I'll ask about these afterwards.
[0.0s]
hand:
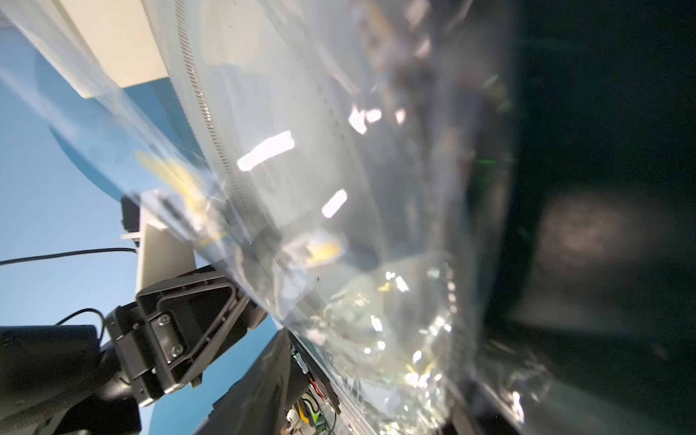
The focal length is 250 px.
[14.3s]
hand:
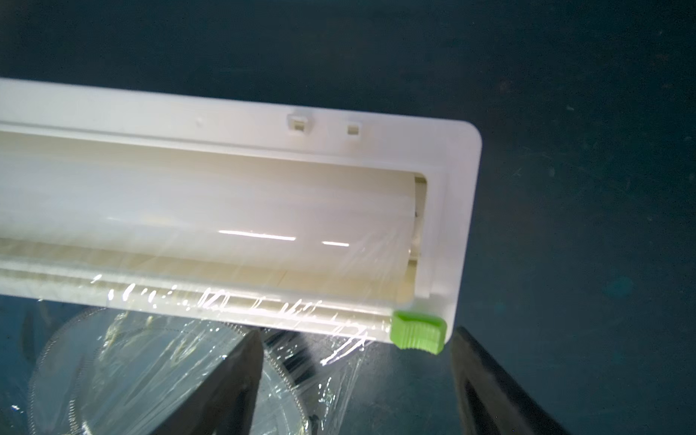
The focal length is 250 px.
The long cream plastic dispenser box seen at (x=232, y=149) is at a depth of 10.7 centimeters.
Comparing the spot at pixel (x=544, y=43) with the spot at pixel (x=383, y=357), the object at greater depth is the spot at pixel (x=383, y=357).
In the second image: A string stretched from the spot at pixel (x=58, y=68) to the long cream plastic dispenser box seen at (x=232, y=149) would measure 17.9 centimeters.
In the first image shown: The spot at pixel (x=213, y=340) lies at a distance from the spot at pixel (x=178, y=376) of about 2.7 centimeters.
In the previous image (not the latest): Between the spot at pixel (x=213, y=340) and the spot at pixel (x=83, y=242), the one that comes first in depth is the spot at pixel (x=213, y=340).
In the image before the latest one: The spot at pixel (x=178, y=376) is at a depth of 17.7 centimeters.
